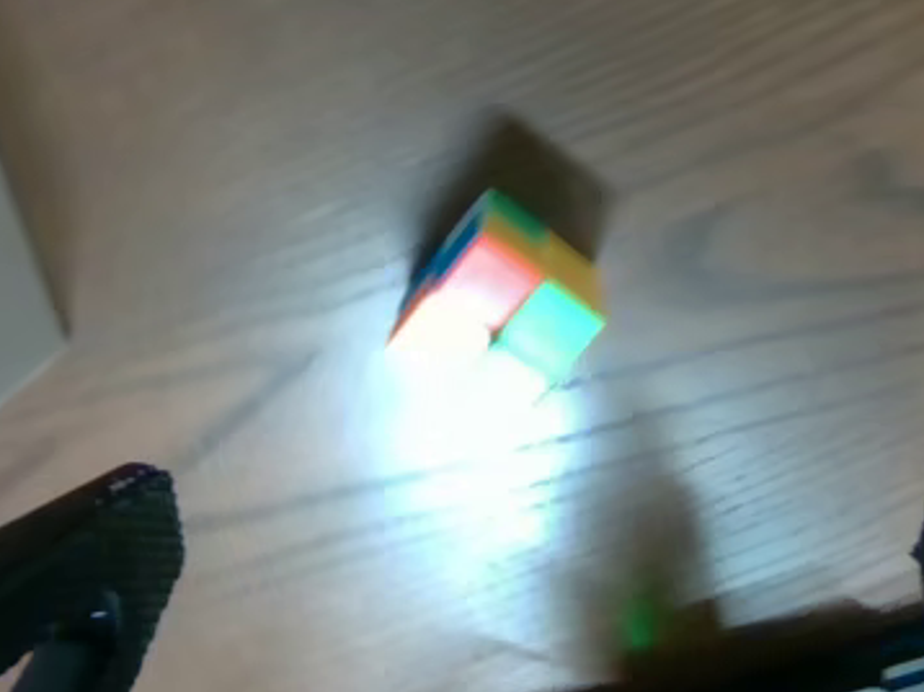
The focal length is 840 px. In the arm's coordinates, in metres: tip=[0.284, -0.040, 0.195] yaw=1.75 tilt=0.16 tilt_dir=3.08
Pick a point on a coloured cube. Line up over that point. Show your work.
Coloured cube: at (507, 287)
Spot straight below the gripper: (524, 172)
Error right in the image ≈ -0.006 m
Error up in the image ≈ -0.025 m
Image right, in the arm's axes = (cos(yaw), sin(yaw)) = (cos(1.75), sin(1.75)) = (-0.178, 0.984)
Image up, in the arm's axes = (-sin(yaw), cos(yaw)) = (-0.984, -0.178)
Move = error right * image right + error up * image up = -0.006 * (-0.178, 0.984) + (-0.025) * (-0.984, -0.178) = (0.026, -0.001) m
Goal = tip + move = (0.284, -0.040) + (0.026, -0.001) = (0.310, -0.041) m
Length of the move = sqrt(0.026^2 + (-0.001)^2) = 0.026 m
Lined up before moving (within 0.02 m)? 0.026 >= 0.02, so no
